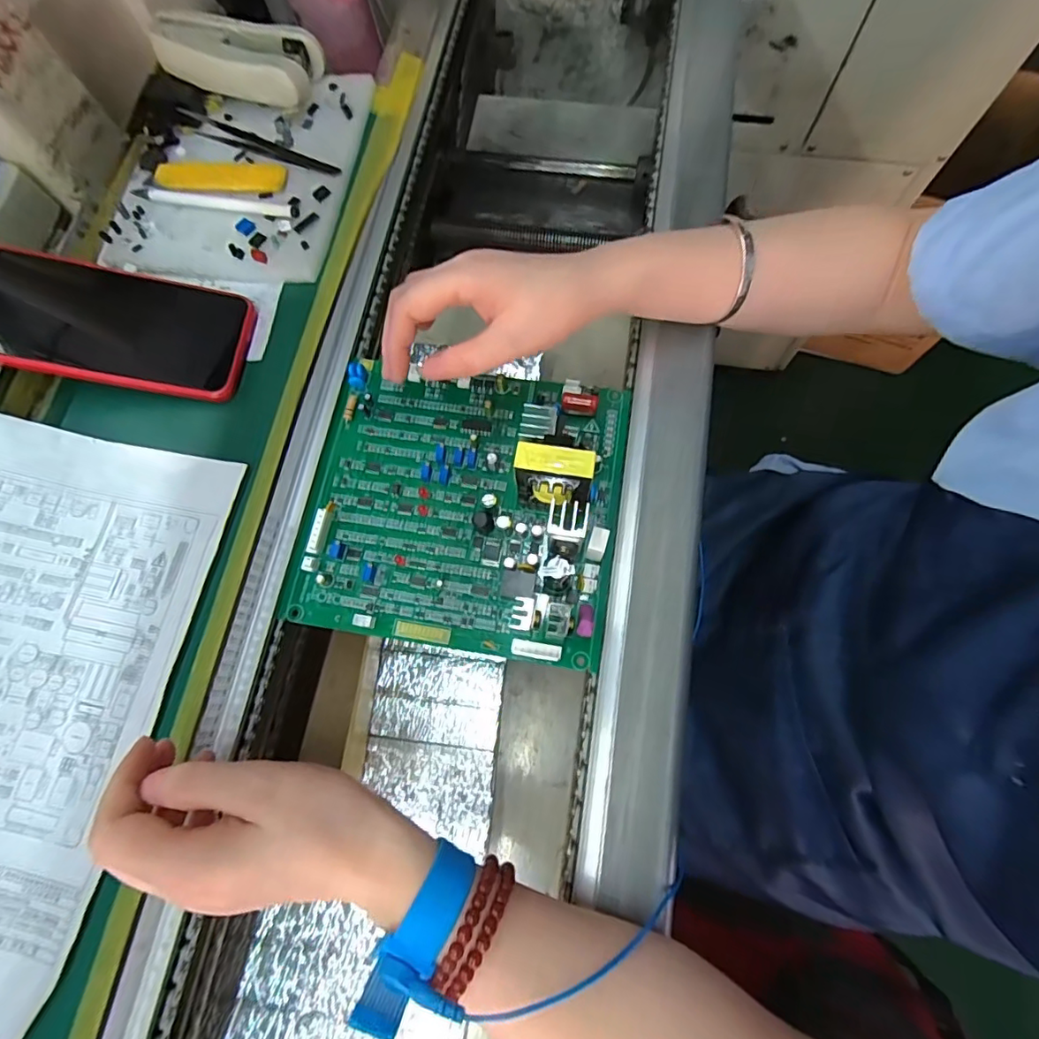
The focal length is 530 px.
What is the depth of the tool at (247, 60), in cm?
39.3
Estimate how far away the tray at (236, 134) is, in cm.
38.5
